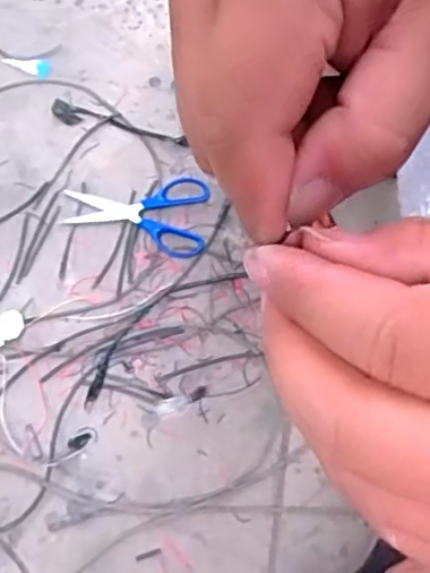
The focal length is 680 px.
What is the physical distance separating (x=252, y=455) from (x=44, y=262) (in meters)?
0.303

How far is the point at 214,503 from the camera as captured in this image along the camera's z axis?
70.3 cm

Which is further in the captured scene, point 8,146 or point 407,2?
point 8,146

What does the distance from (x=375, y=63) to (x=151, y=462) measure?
0.610 metres

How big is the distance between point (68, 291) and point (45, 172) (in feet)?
0.467

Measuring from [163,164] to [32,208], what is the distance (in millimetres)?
157

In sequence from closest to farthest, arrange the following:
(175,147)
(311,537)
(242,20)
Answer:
(242,20)
(311,537)
(175,147)

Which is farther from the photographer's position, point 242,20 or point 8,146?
point 8,146

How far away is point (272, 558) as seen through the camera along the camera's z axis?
2.257ft

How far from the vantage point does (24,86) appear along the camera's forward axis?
794 mm

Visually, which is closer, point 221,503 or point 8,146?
point 221,503

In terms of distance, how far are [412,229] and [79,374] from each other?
1.986 ft

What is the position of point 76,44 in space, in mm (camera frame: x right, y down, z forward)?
(-168, -293, 797)

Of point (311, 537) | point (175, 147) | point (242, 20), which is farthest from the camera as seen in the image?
point (175, 147)

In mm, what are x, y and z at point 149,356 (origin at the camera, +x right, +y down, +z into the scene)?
(-68, 71, 729)

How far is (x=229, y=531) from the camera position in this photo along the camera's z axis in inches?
27.49

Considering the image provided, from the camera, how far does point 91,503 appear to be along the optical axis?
27.86 inches

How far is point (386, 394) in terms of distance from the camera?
0.137m

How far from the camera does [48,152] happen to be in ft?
2.566

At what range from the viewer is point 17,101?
79.4 centimetres

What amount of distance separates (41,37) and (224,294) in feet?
1.267

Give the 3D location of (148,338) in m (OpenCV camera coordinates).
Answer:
(-0.070, 0.052, 0.731)

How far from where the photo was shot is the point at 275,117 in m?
0.148
